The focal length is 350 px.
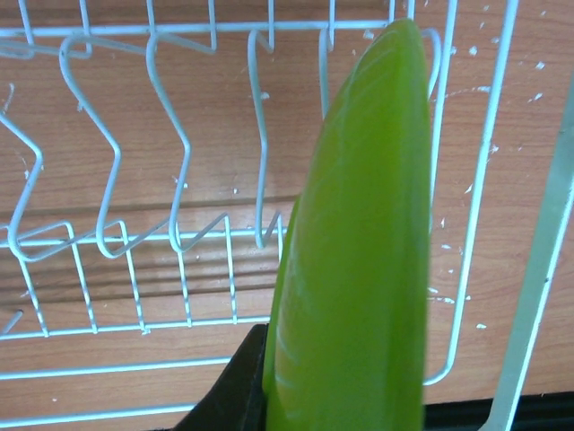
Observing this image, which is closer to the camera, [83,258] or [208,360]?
[83,258]

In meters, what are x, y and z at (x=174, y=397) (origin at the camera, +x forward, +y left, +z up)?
(0.275, 0.087, -0.143)

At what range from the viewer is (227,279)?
24.2 cm

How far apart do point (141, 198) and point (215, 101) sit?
7.6cm

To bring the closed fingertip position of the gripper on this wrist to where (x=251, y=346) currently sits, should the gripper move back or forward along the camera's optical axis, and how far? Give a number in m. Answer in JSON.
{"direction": "back", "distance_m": 0.019}

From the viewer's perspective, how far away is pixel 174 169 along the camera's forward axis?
0.214 metres

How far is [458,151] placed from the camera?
0.227 m

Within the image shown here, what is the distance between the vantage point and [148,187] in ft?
0.710

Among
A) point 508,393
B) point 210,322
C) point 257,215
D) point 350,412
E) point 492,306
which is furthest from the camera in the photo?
point 508,393

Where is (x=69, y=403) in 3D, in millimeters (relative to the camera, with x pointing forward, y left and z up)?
(269, 166, -145)

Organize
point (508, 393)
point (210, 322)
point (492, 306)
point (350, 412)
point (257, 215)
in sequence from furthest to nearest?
1. point (508, 393)
2. point (492, 306)
3. point (210, 322)
4. point (257, 215)
5. point (350, 412)

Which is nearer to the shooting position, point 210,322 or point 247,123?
point 247,123

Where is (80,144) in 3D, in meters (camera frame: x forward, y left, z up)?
(0.204, 0.120, 0.042)

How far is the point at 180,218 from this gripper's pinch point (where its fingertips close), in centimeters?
15.0

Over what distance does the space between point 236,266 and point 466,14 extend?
0.678ft

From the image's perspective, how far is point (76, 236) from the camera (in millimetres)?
219

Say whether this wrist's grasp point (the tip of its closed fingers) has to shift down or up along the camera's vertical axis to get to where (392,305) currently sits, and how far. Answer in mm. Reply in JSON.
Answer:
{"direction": "up", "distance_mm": 21}

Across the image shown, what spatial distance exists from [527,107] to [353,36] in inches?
4.82

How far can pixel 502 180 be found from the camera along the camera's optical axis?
0.237 meters

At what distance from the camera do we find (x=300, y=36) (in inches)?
7.69

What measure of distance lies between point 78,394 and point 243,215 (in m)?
0.194

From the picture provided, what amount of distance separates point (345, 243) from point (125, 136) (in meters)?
0.186

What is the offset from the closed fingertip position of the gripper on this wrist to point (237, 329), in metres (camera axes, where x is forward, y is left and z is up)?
(0.162, 0.036, -0.048)

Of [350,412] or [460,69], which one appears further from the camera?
[460,69]

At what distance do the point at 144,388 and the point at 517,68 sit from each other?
13.42 inches

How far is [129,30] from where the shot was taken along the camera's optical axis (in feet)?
0.611

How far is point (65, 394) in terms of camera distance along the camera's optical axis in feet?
0.873
